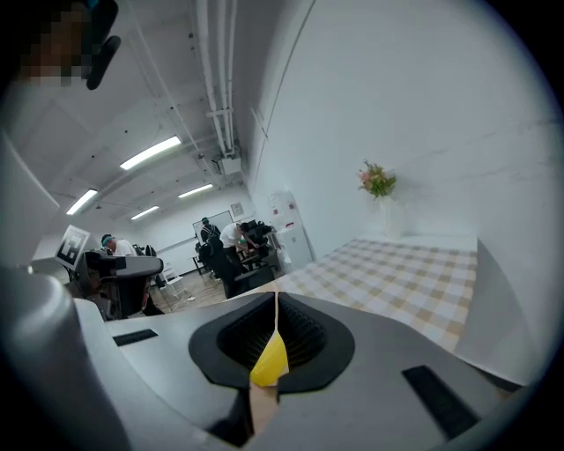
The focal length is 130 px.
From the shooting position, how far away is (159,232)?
405.8 centimetres

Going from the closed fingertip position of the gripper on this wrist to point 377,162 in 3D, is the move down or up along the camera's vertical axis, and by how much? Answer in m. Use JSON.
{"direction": "up", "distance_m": 0.352}

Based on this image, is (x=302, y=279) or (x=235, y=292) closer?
(x=302, y=279)

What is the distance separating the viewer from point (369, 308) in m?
0.25

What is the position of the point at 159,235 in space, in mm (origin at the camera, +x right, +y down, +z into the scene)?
(-4631, 397, 4047)

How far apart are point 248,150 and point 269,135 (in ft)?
5.33

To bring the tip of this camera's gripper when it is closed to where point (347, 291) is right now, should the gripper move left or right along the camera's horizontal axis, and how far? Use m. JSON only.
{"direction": "right", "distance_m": 0.213}

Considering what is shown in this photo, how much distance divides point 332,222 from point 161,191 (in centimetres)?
546.0

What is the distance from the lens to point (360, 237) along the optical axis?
0.71 meters

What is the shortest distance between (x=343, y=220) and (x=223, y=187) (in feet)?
15.78

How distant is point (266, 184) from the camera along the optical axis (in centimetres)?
259.0

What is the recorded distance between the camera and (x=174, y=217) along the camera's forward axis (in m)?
4.23

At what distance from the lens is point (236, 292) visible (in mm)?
1350

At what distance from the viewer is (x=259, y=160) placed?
244.0 cm

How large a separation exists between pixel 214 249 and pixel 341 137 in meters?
1.54

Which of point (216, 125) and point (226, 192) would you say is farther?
point (226, 192)

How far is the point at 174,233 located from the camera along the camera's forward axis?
13.858 feet

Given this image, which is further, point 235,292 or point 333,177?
point 235,292

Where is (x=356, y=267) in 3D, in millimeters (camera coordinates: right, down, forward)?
(296, 161, 451)

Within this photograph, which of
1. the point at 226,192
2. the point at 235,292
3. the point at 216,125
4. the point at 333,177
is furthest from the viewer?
the point at 226,192

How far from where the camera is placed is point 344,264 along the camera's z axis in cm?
50.8

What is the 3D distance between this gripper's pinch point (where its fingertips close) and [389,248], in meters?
0.59

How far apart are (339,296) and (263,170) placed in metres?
2.46

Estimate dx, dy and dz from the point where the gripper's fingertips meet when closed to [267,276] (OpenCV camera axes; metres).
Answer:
(-0.125, 0.520, 1.321)

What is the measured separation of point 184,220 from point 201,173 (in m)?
1.85

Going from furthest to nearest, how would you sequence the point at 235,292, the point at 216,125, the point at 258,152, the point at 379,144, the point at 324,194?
the point at 258,152, the point at 216,125, the point at 235,292, the point at 324,194, the point at 379,144

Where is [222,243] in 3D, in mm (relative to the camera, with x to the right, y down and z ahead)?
(-732, 236, 1621)
